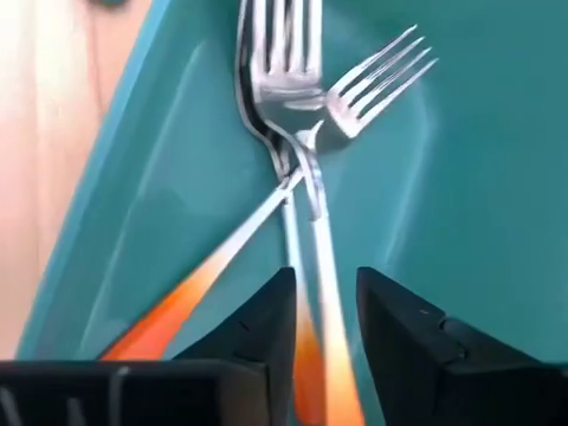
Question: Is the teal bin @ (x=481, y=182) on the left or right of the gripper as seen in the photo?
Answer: right

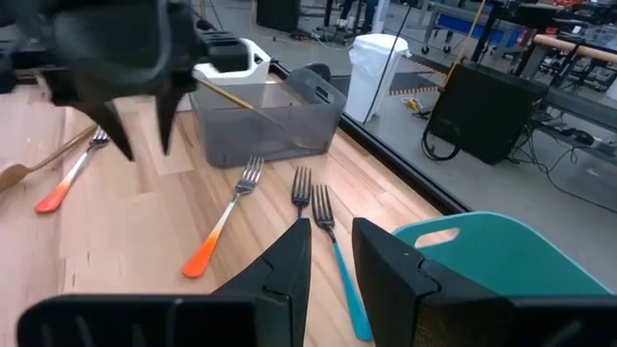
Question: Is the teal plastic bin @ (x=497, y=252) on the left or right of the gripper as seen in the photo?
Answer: right

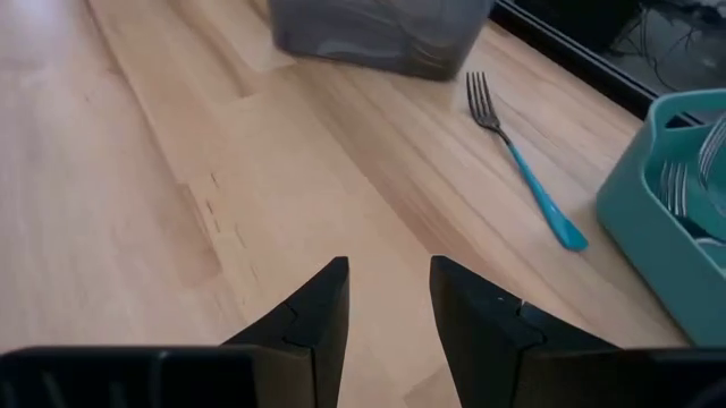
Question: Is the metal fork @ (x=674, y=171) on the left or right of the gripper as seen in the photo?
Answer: right

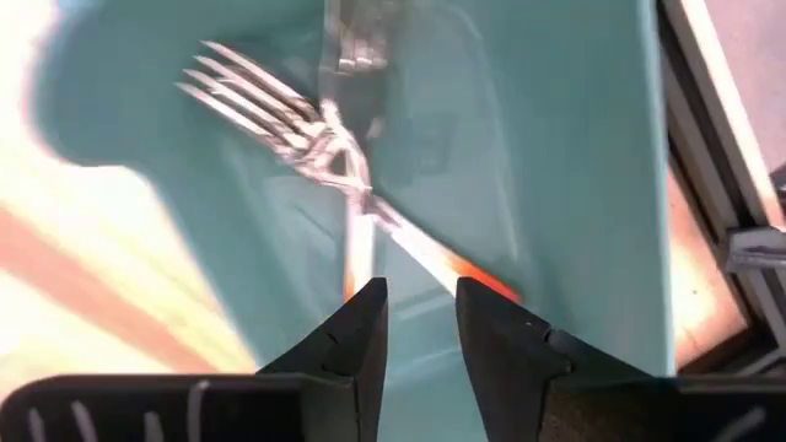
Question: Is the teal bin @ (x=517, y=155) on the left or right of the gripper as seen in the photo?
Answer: right

